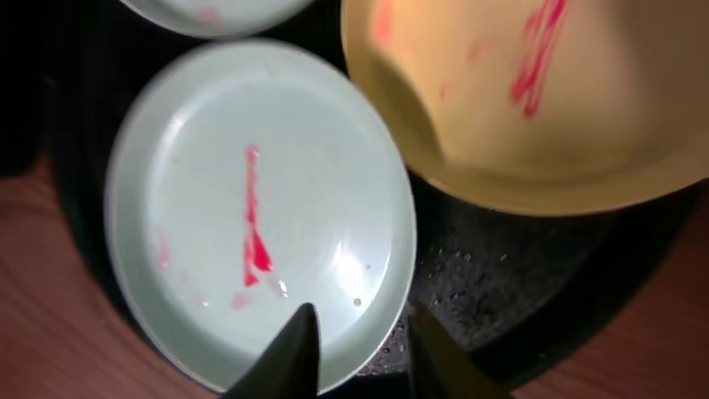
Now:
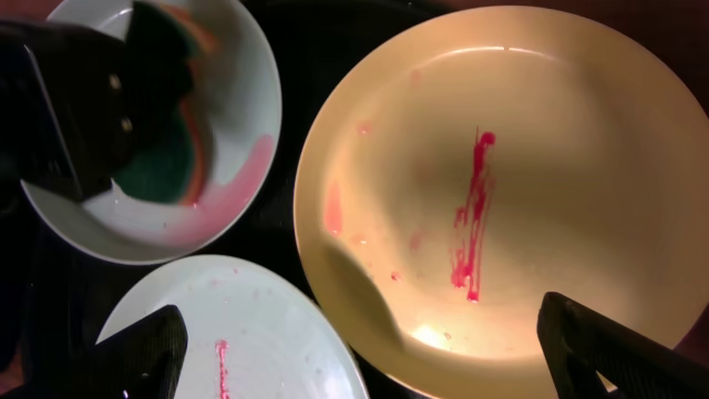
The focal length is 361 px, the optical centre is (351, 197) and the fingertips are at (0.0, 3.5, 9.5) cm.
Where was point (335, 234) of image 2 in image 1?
[383, 43]
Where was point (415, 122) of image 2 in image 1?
out of view
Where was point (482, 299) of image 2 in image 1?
[540, 114]
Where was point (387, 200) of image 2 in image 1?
[448, 4]
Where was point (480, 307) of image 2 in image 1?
[535, 122]
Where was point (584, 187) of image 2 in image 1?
out of view
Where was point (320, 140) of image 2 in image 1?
out of view
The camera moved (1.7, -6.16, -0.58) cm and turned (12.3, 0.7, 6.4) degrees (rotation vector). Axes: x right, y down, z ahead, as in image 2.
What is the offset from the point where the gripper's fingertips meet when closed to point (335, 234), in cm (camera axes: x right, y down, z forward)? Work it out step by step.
Same point in image 1: (383, 43)
Lens distortion: small
With the camera's turn undone = (383, 43) rotated by (-12.3, -0.7, -6.4) degrees = (365, 126)
Disparity in y = 126 - 234 = -108 px
Pixels from centre = 126 - 197 = -71 px
Depth = (focal length * move down - pixels from centre * move ahead) / disparity = (361 * (-6.16) - (-71) * (-0.58)) / (-108) = (-2223.76 - 41.18) / (-108) = -2264.94 / (-108) = 21.0 cm
Right of the camera = (x - centre x) * depth / focal length = (335 - 351) * 21.0 / 361 = -0.9 cm
Down from the camera = (y - centre y) * depth / focal length = (234 - 197) * 21.0 / 361 = 2.2 cm
From the fingertips = (right, down, depth) - fingertips = (-0.9, 2.2, 21.0) - (0.0, 3.5, 9.5) = (-0.9, -1.3, 11.5) cm
Is that point where the fingertips would close? no
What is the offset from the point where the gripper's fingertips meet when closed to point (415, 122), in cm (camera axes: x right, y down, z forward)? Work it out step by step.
Same point in image 1: out of view, so can't triangulate
Depth by eye ~ 19.6 cm
Right of the camera = (x - centre x) * depth / focal length = (415 - 351) * 19.6 / 361 = 3.5 cm
Down from the camera = (y - centre y) * depth / focal length = (122 - 197) * 19.6 / 361 = -4.1 cm
From the fingertips = (right, down, depth) - fingertips = (3.5, -4.1, 19.6) - (0.0, 3.5, 9.5) = (3.5, -7.6, 10.1) cm
Is that point where the fingertips would close? no
